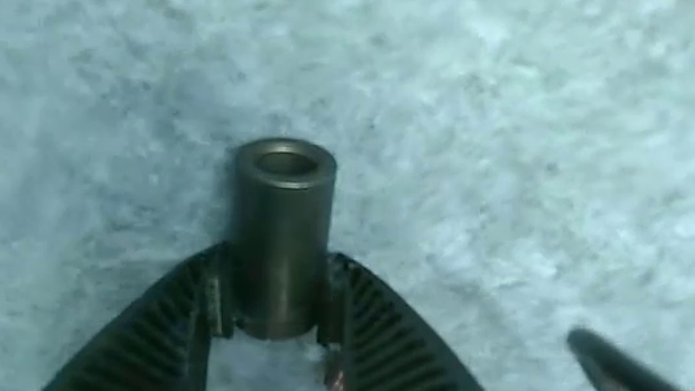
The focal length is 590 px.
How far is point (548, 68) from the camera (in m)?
0.101
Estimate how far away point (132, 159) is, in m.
0.110
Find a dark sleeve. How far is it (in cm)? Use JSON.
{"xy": [284, 220], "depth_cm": 9.8}
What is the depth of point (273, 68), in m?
0.102
